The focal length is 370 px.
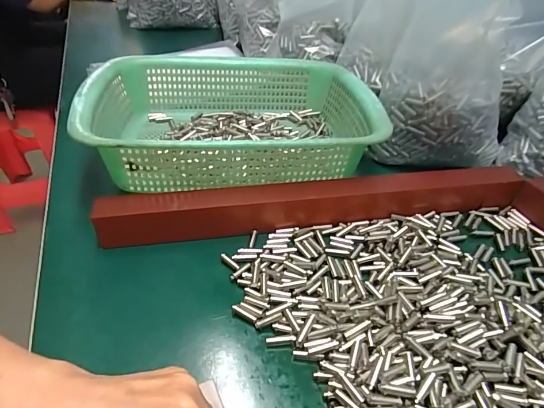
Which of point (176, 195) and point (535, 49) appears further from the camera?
point (535, 49)

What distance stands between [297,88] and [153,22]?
1.545ft

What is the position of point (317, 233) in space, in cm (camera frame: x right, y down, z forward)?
(4.2, 2.7, 34.1)

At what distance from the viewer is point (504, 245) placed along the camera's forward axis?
1.107 ft

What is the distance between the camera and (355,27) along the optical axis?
1.621 feet

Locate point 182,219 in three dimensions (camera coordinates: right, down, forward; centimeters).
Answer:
(-7.7, 1.4, 31.9)

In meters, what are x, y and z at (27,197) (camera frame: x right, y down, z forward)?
(-0.885, -0.022, 1.343)

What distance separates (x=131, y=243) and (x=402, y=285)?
0.231m

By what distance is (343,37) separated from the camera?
1.747 feet

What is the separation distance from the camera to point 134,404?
0.573 feet

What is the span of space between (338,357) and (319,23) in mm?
449

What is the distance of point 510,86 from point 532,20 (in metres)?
0.096

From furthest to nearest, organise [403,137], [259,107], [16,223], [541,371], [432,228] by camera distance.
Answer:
[16,223] > [259,107] > [403,137] > [432,228] > [541,371]

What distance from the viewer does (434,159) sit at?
0.413 m

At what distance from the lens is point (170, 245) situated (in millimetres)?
333

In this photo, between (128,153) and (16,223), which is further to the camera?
(16,223)

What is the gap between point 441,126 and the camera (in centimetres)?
37.8

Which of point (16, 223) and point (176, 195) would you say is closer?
point (176, 195)

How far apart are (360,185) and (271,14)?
434mm

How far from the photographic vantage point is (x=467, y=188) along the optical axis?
35.5 centimetres

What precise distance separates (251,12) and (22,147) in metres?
1.399

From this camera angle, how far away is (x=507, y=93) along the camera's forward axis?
1.412 feet

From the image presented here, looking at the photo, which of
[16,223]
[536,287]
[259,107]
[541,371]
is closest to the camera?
[541,371]
